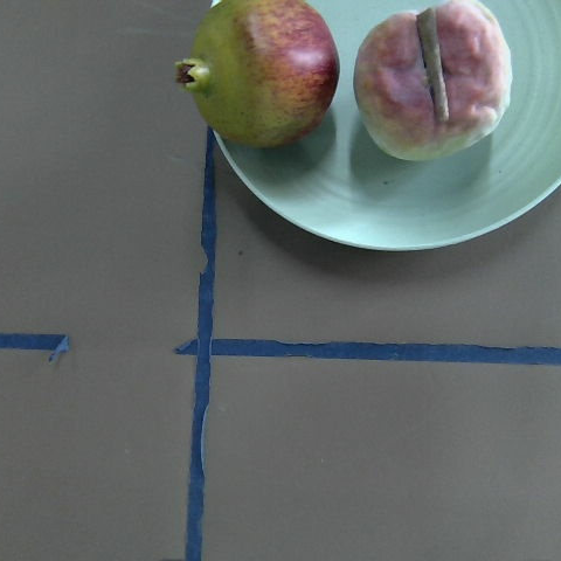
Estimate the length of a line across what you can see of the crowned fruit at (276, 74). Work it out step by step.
Physical size ≈ 8.1 cm
Endpoints: (175, 74), (338, 74)
Size in the image = 338 − 175 = 163 px
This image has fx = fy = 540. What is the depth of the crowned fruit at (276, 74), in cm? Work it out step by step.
Depth = focal length × physical size / size in the image = 540 × 8.1 / 163 = 26.8 cm
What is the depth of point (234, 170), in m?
0.340
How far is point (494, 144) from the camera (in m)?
0.306
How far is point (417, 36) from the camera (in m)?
0.253
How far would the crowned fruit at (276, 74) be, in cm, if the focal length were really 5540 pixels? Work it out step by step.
Depth = focal length × physical size / size in the image = 5540 × 8.1 / 163 = 275.3 cm
